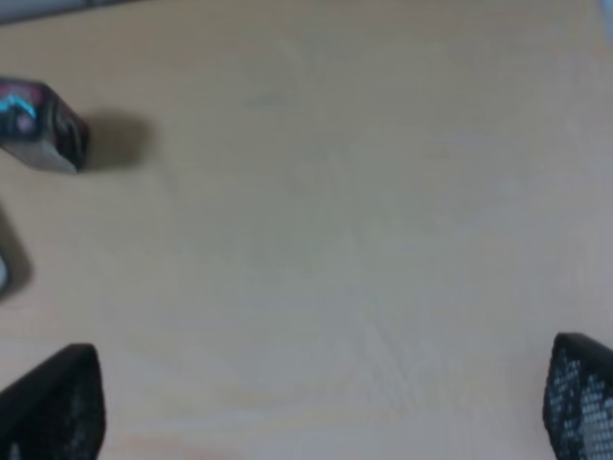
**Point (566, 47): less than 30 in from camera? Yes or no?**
Yes

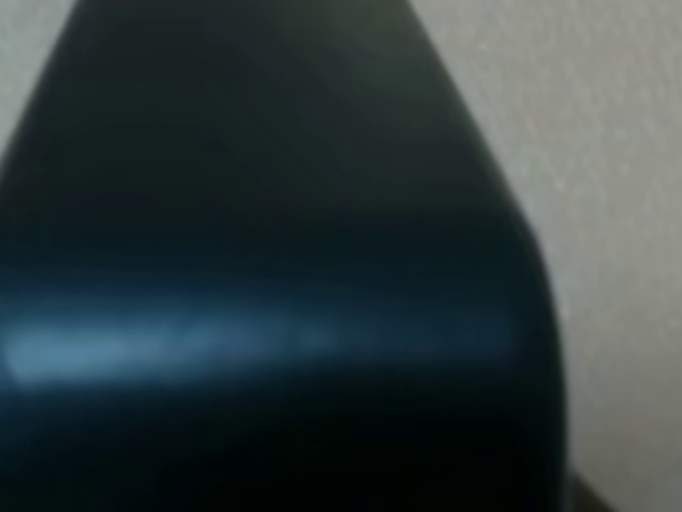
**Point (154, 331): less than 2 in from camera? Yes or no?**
No

